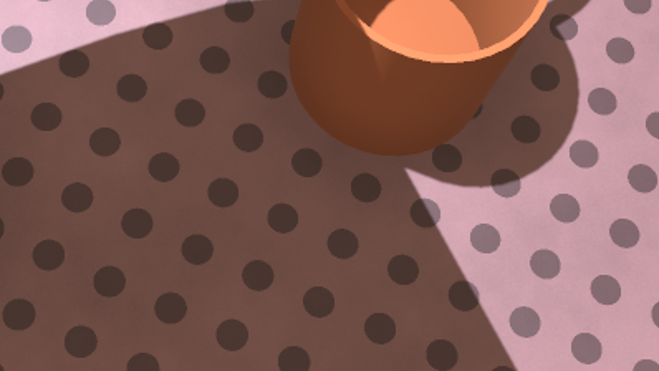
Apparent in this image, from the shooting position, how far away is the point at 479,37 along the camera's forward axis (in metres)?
0.559

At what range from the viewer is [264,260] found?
1.705ft

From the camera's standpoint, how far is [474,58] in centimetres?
45.8

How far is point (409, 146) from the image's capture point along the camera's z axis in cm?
53.4
